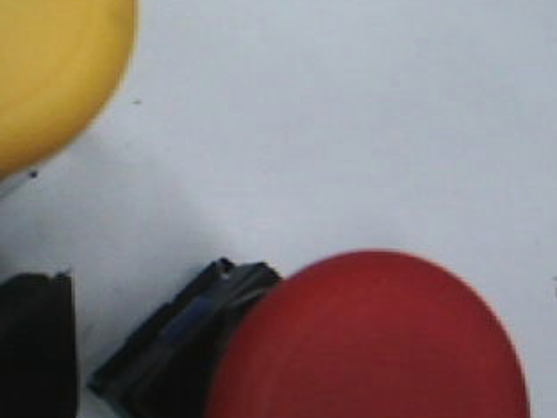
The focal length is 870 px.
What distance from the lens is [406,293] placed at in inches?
3.87

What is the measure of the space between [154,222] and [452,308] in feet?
0.263

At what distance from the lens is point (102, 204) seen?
0.539 ft

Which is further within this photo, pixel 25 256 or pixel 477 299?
pixel 25 256

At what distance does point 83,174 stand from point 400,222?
65 mm

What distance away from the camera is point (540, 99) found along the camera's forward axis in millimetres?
202

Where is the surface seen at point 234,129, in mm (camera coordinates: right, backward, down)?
(-9, -175, -16)

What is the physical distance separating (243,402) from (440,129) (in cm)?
11.3

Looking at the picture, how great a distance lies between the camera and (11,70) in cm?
8.7

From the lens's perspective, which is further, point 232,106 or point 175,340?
point 232,106

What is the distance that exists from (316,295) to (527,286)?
11.0 centimetres

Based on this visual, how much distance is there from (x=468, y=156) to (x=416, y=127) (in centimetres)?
1.4

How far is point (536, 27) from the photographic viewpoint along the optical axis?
20.4 centimetres

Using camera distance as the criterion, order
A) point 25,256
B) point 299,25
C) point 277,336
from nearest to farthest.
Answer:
point 277,336 → point 25,256 → point 299,25

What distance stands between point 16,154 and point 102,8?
0.055 ft

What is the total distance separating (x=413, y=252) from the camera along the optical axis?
0.184 m

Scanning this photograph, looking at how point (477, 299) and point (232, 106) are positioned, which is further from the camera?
point (232, 106)

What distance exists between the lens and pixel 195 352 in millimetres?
127

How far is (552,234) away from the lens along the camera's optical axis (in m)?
0.197

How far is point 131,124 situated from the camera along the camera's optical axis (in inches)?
6.61

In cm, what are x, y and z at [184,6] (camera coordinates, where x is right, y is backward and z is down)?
(-1.9, -17.5, -4.0)

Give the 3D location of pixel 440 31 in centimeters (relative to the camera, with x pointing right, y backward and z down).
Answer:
(3.7, -19.5, -4.0)

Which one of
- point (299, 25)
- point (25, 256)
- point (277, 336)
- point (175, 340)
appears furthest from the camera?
point (299, 25)
